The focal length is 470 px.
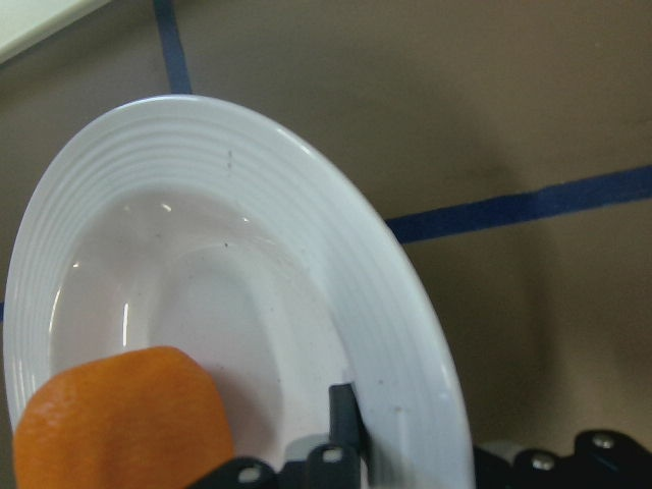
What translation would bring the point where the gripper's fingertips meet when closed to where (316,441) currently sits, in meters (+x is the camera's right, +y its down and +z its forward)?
(-0.016, 0.016, 0.016)

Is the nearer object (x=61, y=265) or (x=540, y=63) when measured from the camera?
(x=540, y=63)

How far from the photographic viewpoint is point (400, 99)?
167 mm

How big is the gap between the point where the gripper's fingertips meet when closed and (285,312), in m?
0.05

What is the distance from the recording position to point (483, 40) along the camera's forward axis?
0.509 ft

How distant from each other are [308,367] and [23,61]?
8.03 inches

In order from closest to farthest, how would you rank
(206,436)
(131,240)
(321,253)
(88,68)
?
(321,253), (206,436), (131,240), (88,68)

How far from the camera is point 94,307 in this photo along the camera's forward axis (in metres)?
0.20

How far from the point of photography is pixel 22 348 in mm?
206

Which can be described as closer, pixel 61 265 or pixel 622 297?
pixel 622 297

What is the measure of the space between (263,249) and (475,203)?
7.5 centimetres

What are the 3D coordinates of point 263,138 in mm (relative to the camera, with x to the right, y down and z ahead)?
(-20, -32, 143)

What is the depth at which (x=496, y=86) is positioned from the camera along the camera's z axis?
0.509ft

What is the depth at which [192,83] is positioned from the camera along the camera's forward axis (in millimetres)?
198

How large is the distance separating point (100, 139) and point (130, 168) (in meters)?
0.02

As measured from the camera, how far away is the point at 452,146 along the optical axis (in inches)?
6.38

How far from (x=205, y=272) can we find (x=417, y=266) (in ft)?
0.28

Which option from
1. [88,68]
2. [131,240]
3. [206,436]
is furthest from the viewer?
[88,68]

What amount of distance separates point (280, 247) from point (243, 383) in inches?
2.77

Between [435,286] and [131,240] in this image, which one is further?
[131,240]

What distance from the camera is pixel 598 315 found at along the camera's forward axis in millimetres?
151

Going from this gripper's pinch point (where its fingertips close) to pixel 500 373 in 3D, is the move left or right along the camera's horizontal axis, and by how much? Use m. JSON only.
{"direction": "right", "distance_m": 0.047}

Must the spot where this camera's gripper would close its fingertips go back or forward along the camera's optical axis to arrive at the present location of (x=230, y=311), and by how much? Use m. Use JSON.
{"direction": "forward", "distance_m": 0.033}

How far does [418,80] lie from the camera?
164mm

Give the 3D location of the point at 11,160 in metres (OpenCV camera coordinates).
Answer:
(-0.163, -0.043, 0.242)

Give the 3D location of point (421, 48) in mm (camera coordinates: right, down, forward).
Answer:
(32, -67, 163)

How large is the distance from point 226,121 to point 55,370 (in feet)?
0.45
